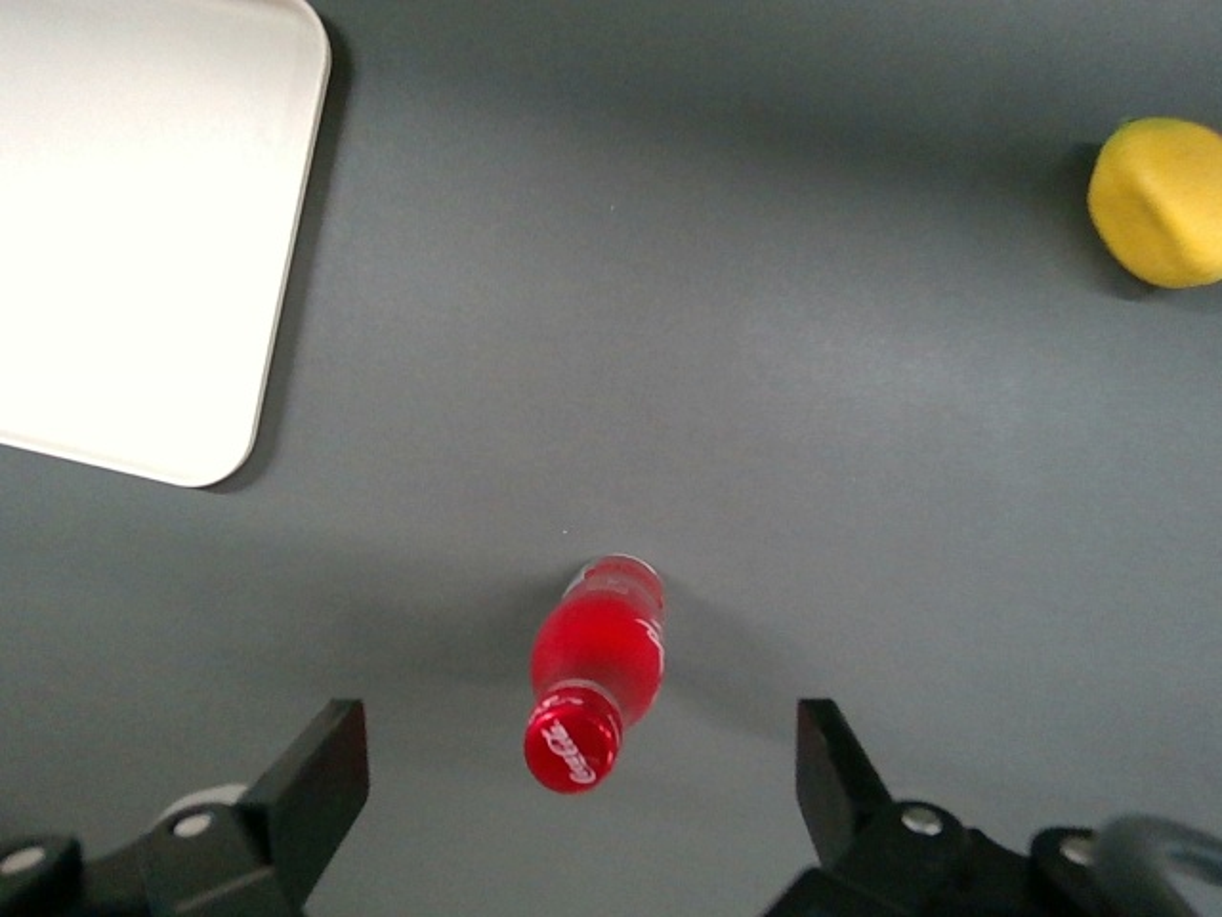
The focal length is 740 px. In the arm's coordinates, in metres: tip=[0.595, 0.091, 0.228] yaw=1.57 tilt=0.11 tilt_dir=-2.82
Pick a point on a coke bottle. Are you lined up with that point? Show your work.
Coke bottle: at (569, 663)
Going straight down, the gripper lands at: (612, 579)
Gap right in the picture ≈ -0.012 m
Gap up in the picture ≈ -0.017 m
Picture right, in the arm's axes = (cos(yaw), sin(yaw)) = (cos(1.57), sin(1.57)) = (0.001, 1.000)
Picture up, in the arm's axes = (-sin(yaw), cos(yaw)) = (-1.000, 0.001)
Move = gap right × picture right + gap up × picture up = -0.012 × (0.001, 1.000) + (-0.017) × (-1.000, 0.001) = (0.017, -0.012) m
Target = tip + move = (0.595, 0.091) + (0.017, -0.012) = (0.612, 0.079) m
Length of the move = √(0.017² + (-0.012)²) = 0.021 m
Lined up (within 0.02 m)? 0.021 ≥ 0.02, so no
